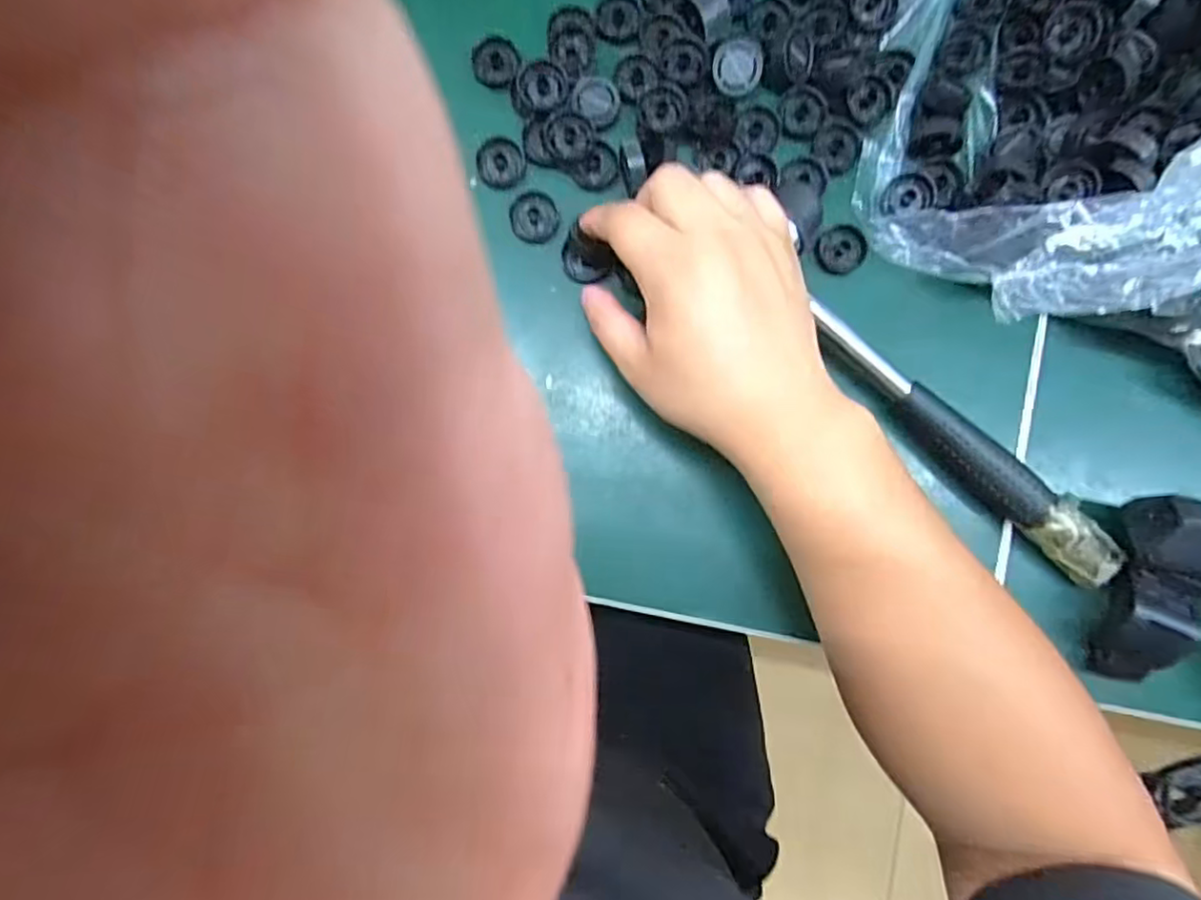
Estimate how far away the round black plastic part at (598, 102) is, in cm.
33.2
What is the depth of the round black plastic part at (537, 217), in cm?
33.5
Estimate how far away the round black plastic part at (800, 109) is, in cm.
33.7
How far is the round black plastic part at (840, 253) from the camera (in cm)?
33.9
